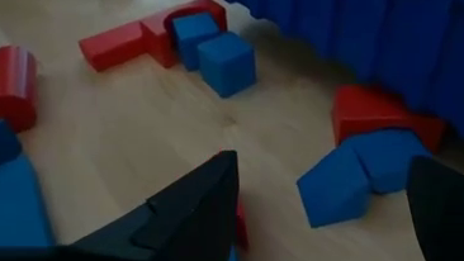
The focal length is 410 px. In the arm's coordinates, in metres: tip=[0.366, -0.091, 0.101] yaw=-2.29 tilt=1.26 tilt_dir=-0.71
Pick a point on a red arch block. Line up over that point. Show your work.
Red arch block: at (8, 105)
Going straight down, the gripper lands: below the picture
Offset right in the picture ≈ -0.185 m
Offset up in the picture ≈ 0.121 m
Picture right, in the arm's axes = (cos(yaw), sin(yaw)) = (cos(-2.29), sin(-2.29)) = (-0.659, -0.752)
Picture up, in the arm's axes = (-sin(yaw), cos(yaw)) = (0.752, -0.659)
Move = offset right × picture right + offset up × picture up = -0.185 × (-0.659, -0.752) + 0.121 × (0.752, -0.659) = (0.213, 0.059) m
Goal = tip + move = (0.366, -0.091) + (0.213, 0.059) = (0.579, -0.032) m
Distance to move = √(0.213² + 0.059²) = 0.221 m
Already lined up (within 0.02 m)? 0.221 ≥ 0.02, so no
